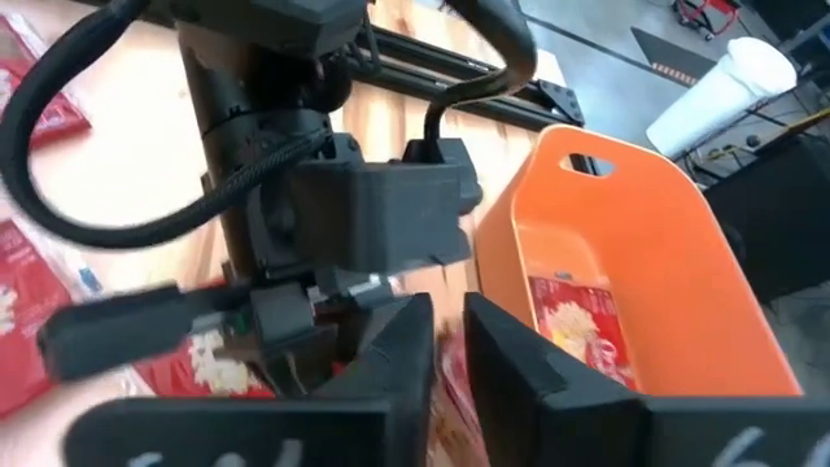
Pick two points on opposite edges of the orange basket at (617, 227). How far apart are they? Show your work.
Actual size ≈ 23.0 cm
Opposite edges: (506, 190), (778, 347)
Size in the image = √((778 − 506)² + (347 − 190)²) = 314 px
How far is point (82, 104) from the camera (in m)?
0.302
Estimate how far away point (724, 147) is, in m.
2.524
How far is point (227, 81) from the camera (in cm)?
16.2
